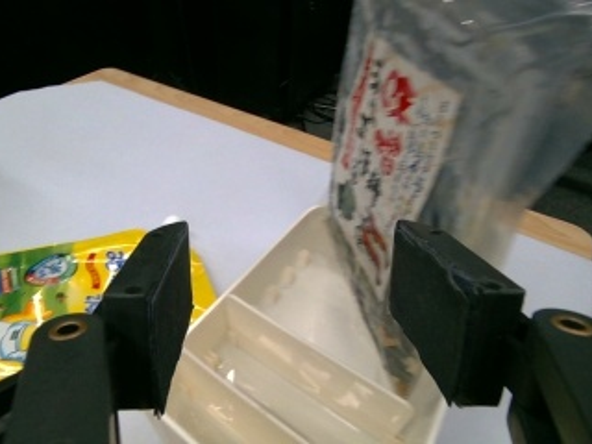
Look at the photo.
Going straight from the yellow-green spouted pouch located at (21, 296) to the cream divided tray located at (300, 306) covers 0.22 meters.
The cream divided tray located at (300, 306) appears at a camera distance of 0.33 meters.
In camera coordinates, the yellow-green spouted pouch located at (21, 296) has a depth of 0.29 meters.
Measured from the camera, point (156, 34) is 1.50 meters away.
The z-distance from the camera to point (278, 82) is 1.73 meters.
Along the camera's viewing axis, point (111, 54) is 1.39 meters out.
